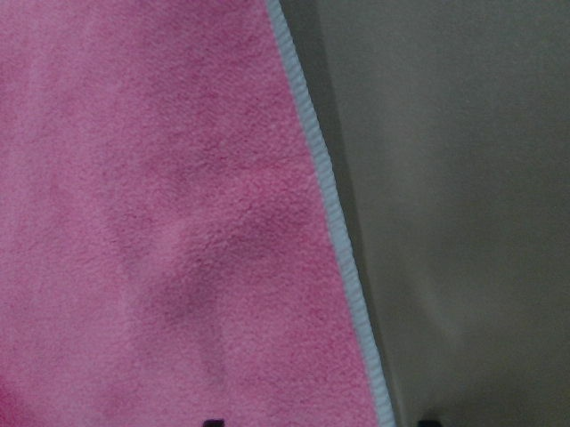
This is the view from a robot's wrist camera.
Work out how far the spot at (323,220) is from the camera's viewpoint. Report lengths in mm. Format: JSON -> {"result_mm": 147}
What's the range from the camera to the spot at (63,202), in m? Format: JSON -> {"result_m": 0.19}
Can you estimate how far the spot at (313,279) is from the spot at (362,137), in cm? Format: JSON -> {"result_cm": 5}
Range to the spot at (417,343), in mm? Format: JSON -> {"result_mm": 144}
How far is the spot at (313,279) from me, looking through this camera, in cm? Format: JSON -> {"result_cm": 15}
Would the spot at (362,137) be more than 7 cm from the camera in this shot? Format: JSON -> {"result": true}
